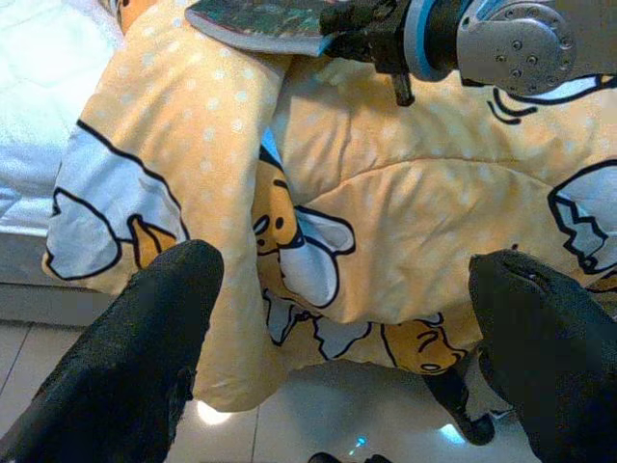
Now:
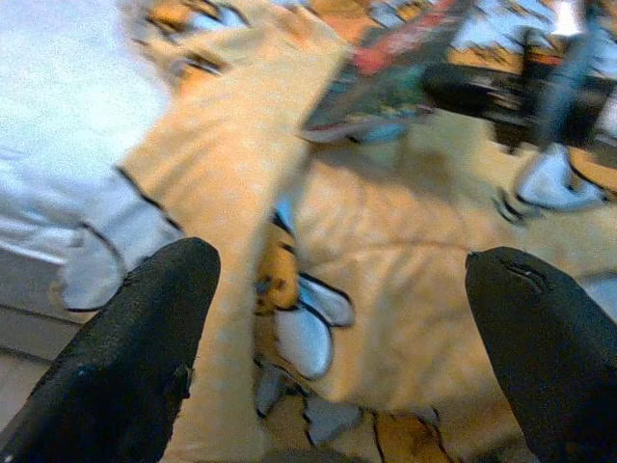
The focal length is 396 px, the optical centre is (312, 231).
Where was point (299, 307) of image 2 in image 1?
[300, 241]
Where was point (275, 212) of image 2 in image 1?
[260, 148]
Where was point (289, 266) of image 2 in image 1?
[285, 203]
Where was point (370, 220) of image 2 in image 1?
[361, 142]
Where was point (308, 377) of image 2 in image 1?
[318, 306]
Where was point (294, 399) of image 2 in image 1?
[305, 324]
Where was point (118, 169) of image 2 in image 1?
[78, 123]
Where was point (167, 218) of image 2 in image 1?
[146, 170]
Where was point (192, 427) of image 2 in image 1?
[216, 369]
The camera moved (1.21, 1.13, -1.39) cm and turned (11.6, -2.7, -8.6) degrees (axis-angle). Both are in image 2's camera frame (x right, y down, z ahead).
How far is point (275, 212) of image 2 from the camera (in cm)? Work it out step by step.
Same point in image 1: (260, 148)
Lens distortion: small
Corrected for the turn = (260, 148) rotated by (-11.6, 2.7, 8.6) degrees = (287, 224)
Disparity in x = 287 - 275 = 12 px
Pixels from centre = 287 - 312 = -25 px
Depth = (focal length * move right - pixels from centre * move ahead) / disparity = (396 * 1.21 - (-25) * (-1.39)) / 12 = (479.16 - 34.75) / 12 = 444.41 / 12 = 37.0 cm
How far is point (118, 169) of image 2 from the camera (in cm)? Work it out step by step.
Same point in image 1: (78, 123)
Lens distortion: small
Corrected for the turn = (78, 123) rotated by (-11.6, 2.7, 8.6) degrees = (123, 177)
Disparity in y = 177 - 169 = 8 px, too small to triangulate
Depth ≈ 40.7 cm
